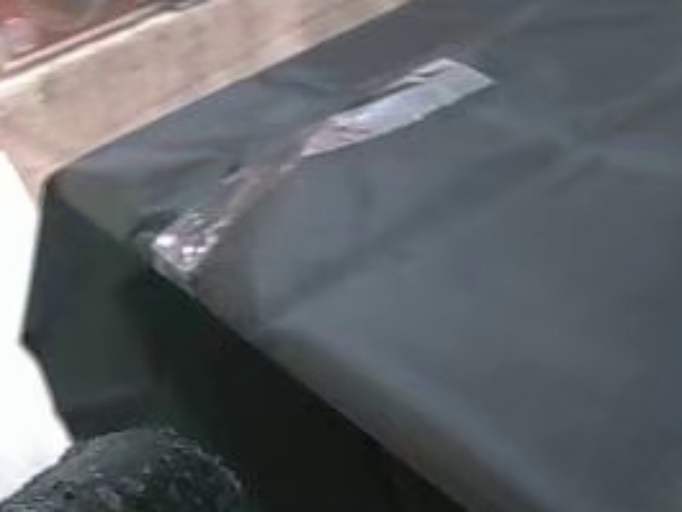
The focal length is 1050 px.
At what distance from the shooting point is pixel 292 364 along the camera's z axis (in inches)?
13.24

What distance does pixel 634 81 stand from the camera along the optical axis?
41.4 cm

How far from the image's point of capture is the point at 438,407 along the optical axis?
266 millimetres

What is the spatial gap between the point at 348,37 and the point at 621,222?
0.380m

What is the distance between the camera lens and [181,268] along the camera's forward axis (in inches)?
17.13

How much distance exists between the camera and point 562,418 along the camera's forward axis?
0.787 feet

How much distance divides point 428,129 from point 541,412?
0.727 ft

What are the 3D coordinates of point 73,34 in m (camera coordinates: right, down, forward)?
(-0.266, -0.220, 1.132)

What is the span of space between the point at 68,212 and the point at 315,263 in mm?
316

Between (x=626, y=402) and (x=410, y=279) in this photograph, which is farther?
(x=410, y=279)

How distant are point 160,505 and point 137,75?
42.31 inches

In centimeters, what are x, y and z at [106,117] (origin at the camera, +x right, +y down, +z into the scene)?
(-23.3, -13.7, 112.2)

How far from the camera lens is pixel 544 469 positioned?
8.96 inches

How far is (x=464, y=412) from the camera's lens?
25.9 centimetres

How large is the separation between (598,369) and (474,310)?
56 mm

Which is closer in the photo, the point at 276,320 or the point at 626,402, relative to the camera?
the point at 626,402

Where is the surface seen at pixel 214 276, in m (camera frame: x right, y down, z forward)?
(-0.047, 0.008, 0.406)

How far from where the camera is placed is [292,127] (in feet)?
1.732

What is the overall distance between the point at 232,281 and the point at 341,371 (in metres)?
0.097

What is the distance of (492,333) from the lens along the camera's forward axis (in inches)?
11.20
